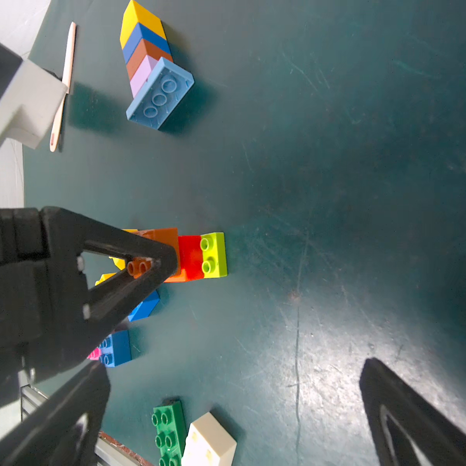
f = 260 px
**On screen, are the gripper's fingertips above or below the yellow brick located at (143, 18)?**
below

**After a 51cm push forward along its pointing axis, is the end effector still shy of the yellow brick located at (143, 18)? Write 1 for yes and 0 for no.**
0

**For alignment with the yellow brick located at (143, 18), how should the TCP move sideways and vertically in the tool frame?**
8.3cm left, then 14.6cm up

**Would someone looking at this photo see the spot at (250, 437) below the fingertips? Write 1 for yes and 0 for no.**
1

